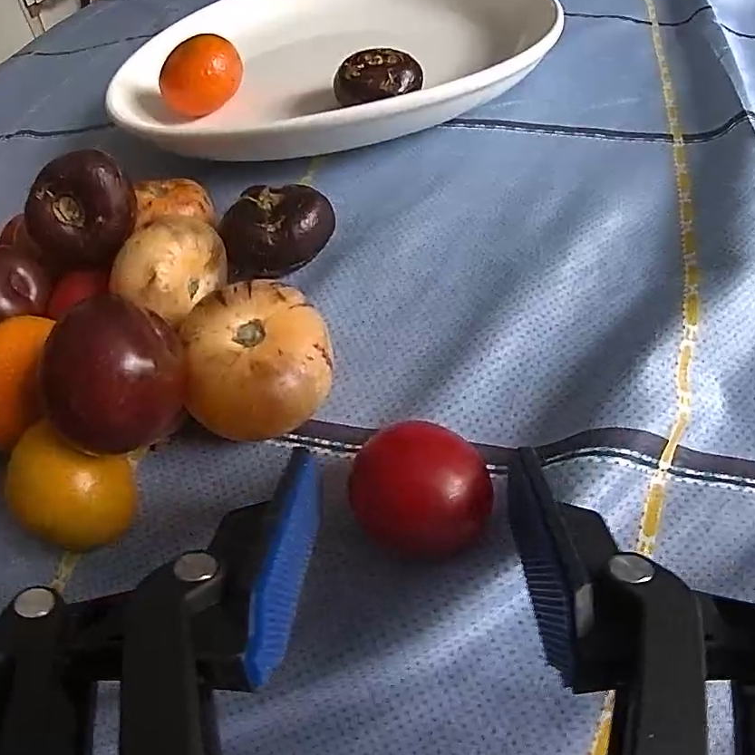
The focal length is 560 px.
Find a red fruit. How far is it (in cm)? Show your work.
Location: (420, 487)
Opposite edges: (354, 458), (486, 520)
Size in the image = sqrt((486 - 354)^2 + (520 - 458)^2) = 146 px
Actual size ≈ 3.2 cm
Depth = focal length * actual size / size in the image = 560 * 3.2 / 146 = 12.3 cm
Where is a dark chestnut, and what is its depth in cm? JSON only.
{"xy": [374, 73], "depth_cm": 23.1}
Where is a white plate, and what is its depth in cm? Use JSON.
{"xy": [480, 28], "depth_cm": 30.7}
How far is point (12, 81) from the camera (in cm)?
43.1
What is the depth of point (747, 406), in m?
0.139
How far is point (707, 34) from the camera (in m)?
0.281
